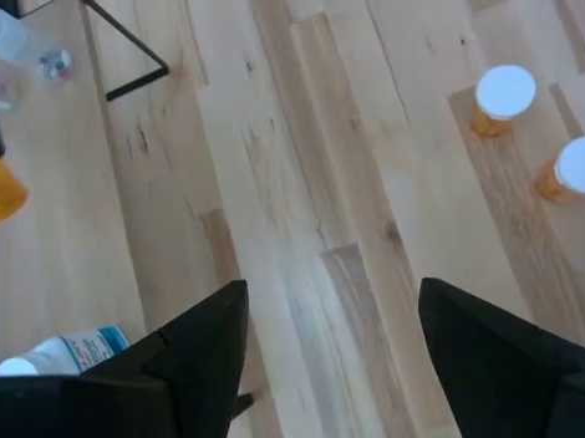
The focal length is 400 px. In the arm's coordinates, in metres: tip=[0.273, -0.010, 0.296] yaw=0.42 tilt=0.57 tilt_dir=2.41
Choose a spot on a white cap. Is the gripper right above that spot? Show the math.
White cap: at (507, 86)
Going straight down, the gripper lands at: (386, 296)
Gap right in the image ≈ 0.110 m
Gap up in the image ≈ 0.172 m
Image right, in the arm's axes = (cos(yaw), sin(yaw)) = (cos(0.42), sin(0.42)) = (0.913, 0.408)
Image up, in the arm's axes = (-sin(yaw), cos(yaw)) = (-0.408, 0.913)
Move = gap right × image right + gap up × image up = 0.110 × (0.913, 0.408) + 0.172 × (-0.408, 0.913) = (0.030, 0.202) m
New position = tip + move = (0.273, -0.010) + (0.030, 0.202) = (0.303, 0.192) m
Length of the move = √(0.030² + 0.202²) = 0.204 m
Lined up (within 0.02 m)? 0.204 ≥ 0.02, so no
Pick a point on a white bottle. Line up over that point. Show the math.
White bottle: at (64, 355)
Going straight down, the gripper lands at: (386, 296)
Gap right in the image ≈ -0.182 m
Gap up in the image ≈ -0.034 m
Image right, in the arm's axes = (cos(yaw), sin(yaw)) = (cos(0.42), sin(0.42)) = (0.913, 0.408)
Image up, in the arm's axes = (-sin(yaw), cos(yaw)) = (-0.408, 0.913)
Move = gap right × image right + gap up × image up = -0.182 × (0.913, 0.408) + (-0.034) × (-0.408, 0.913) = (-0.152, -0.105) m
New position = tip + move = (0.273, -0.010) + (-0.152, -0.105) = (0.121, -0.115) m
Length of the move = √((-0.152)² + (-0.105)²) = 0.185 m
Lined up before moving (within 0.02 m)? 0.185 ≥ 0.02, so no
